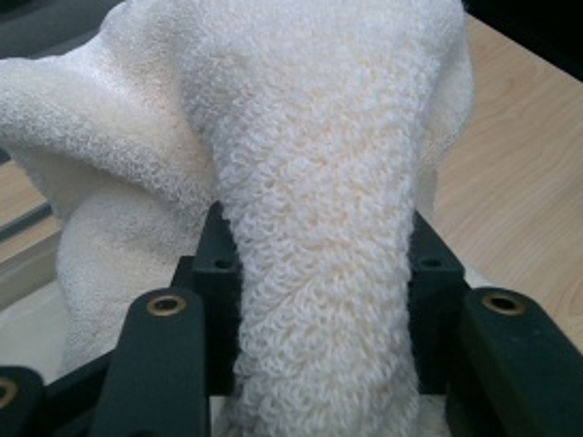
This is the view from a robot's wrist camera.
If you measured straight from the spot at pixel [92, 276] to the towel seen at [278, 88] with a ruler, what would you get, in mm? No need to be exact. Spell it out. Not visible? Then just say "None". Eighty-seven millimetres.
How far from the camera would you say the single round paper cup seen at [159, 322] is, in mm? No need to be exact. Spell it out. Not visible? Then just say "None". None
Let me check the distance from the spot at pixel [374, 403] to the spot at pixel [443, 267]. I need it in mm. No need to be exact. Spell it out. Twenty-five millimetres.
Let me know the depth of the spot at pixel [131, 342]. I need it in mm. No need to be exact. Spell it out. Sixty-four millimetres.
